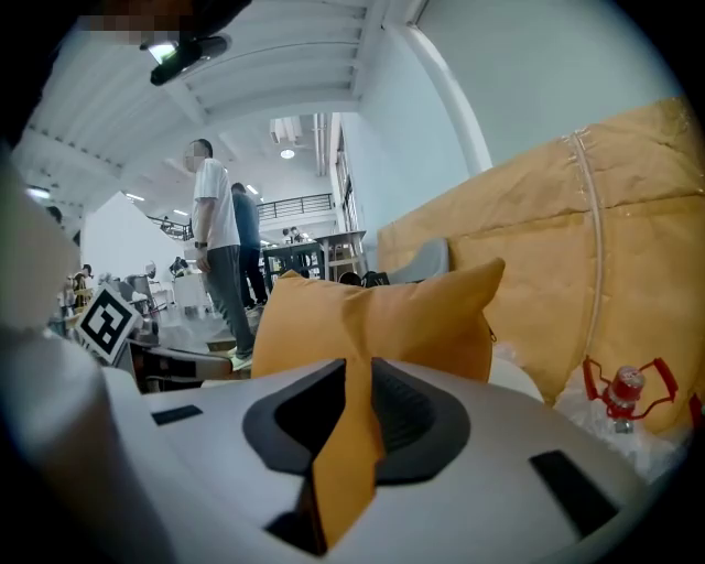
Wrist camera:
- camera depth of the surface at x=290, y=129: 4.16 meters
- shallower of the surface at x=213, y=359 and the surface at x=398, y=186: the surface at x=213, y=359
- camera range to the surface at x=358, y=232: 1.82 meters
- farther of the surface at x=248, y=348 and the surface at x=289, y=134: the surface at x=289, y=134
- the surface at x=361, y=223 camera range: 2.63 meters
